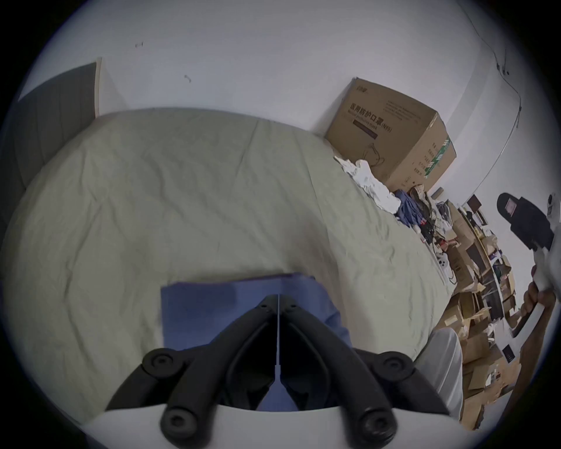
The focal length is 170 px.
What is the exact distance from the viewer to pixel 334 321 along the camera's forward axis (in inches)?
8.79

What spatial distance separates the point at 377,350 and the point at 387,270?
213 mm

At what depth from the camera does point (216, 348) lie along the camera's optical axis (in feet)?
0.169

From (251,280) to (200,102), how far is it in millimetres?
949

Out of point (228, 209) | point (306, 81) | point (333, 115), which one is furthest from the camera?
point (333, 115)

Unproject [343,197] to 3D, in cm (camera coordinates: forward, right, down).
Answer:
(51.0, 20.4, -9.0)

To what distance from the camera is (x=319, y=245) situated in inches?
13.10

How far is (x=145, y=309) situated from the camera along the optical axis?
148mm

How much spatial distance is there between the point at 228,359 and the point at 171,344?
169 millimetres

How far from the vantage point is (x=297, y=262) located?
0.938ft

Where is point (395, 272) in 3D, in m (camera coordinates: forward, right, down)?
(0.373, 0.314, 0.131)

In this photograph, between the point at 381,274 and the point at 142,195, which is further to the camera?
the point at 381,274

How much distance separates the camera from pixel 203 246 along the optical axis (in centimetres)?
24.1

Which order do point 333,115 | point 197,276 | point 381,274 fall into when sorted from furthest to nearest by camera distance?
point 333,115
point 381,274
point 197,276

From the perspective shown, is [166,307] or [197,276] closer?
[166,307]

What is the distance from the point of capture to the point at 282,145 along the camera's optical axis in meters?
0.614

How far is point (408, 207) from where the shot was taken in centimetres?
63.0

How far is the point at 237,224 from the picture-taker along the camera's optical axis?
11.52 inches

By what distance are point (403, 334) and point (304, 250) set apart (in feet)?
1.036

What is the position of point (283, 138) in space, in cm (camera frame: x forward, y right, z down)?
(68.2, 1.3, -39.2)

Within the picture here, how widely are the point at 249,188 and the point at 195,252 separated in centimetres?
19.7

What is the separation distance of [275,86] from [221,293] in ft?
3.298

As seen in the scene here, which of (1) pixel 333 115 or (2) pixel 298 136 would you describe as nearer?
(2) pixel 298 136
